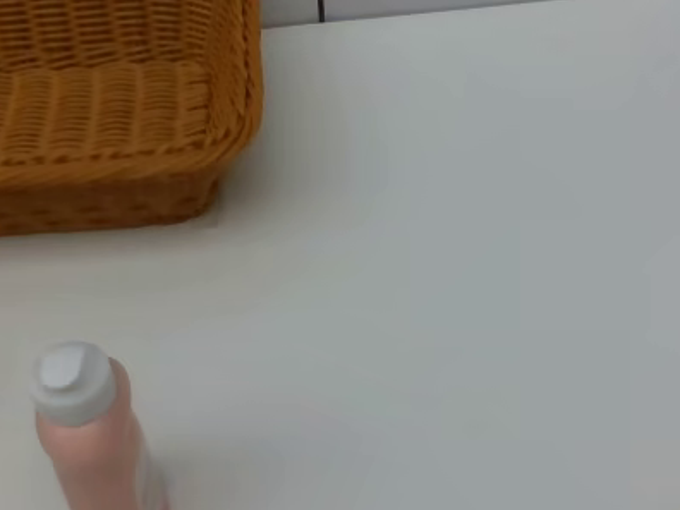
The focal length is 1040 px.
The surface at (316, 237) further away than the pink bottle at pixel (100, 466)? Yep.
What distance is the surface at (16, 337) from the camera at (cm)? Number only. 50.2
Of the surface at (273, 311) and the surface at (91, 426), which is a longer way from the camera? surface at (273, 311)
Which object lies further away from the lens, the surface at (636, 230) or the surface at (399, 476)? surface at (636, 230)
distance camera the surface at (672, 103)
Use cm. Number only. 62.4
